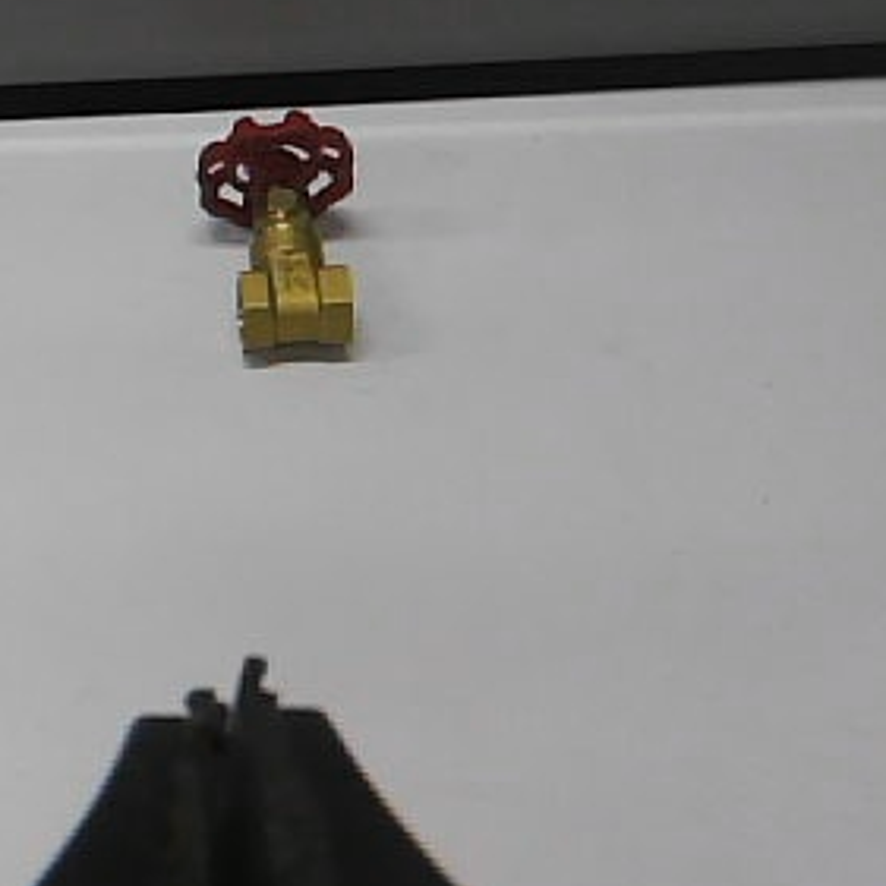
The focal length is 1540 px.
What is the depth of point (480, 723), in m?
0.39
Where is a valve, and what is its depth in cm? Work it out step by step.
Position in the image: (275, 174)
Edges: (274, 124), (279, 348)
Size in the image = √((279 - 274)² + (348 - 124)²) = 224 px
True size ≈ 7.2 cm
Distance from the camera = focal length · true size / size in the image = 1540 · 7.2 / 224 = 49.5 cm
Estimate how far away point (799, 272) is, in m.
0.50
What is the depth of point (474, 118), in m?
0.56
